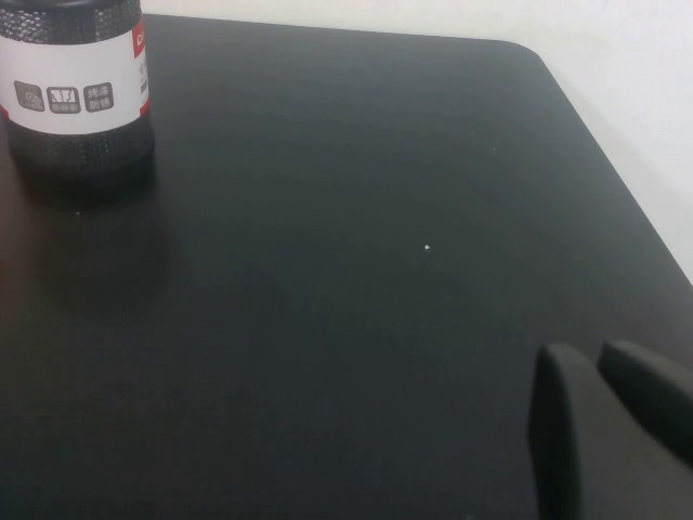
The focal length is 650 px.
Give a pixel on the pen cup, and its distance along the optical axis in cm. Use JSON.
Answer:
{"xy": [76, 88], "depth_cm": 34.9}

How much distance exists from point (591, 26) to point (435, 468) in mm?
457

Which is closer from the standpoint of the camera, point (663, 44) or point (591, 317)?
point (591, 317)

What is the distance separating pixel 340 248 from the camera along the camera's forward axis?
351 millimetres

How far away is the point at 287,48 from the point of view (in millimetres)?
532

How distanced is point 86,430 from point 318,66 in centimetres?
35.2

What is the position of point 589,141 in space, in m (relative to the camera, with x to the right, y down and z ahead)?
(0.177, -0.096, 0.479)

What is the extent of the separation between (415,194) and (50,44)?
8.35 inches

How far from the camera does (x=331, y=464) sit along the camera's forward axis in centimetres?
25.4

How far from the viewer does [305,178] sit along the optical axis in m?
0.40

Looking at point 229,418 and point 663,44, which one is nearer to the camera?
point 229,418

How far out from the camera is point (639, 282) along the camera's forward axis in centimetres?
36.2

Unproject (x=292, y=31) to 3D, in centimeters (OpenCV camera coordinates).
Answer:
(-4.4, -20.5, 55.8)

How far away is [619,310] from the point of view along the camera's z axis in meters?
0.34

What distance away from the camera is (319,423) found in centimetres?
26.7

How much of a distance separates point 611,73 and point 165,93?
1.223 feet

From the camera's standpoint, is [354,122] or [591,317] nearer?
[591,317]

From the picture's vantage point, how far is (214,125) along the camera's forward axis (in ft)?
1.41
